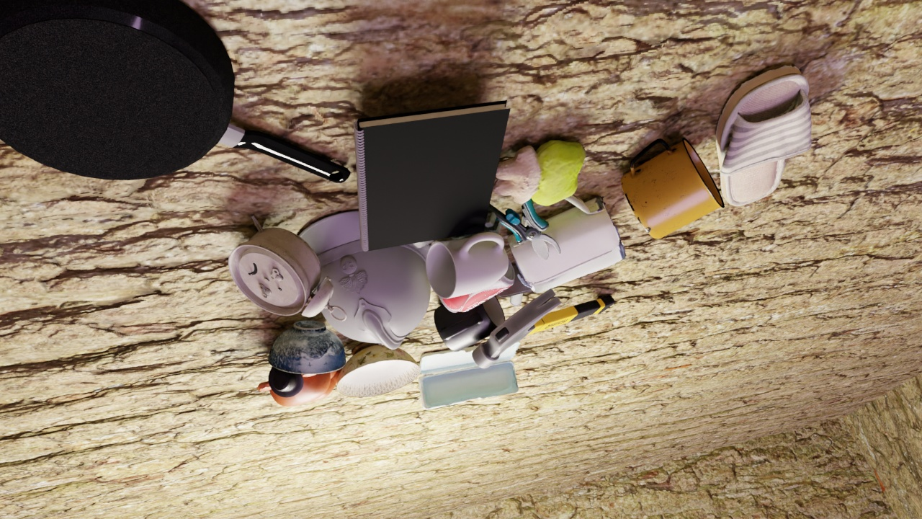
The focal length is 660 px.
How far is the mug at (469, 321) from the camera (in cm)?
103.2
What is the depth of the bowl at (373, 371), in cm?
112.8
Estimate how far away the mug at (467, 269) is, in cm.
82.4
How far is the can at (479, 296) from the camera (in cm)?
96.4
